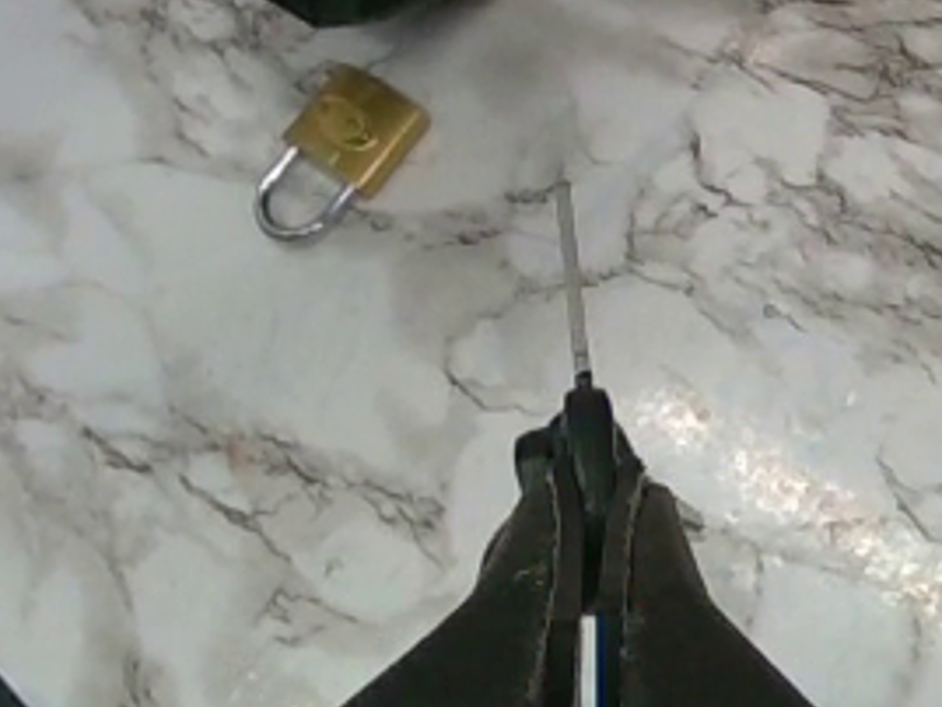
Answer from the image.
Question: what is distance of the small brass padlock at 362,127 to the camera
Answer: About 41.6 centimetres.

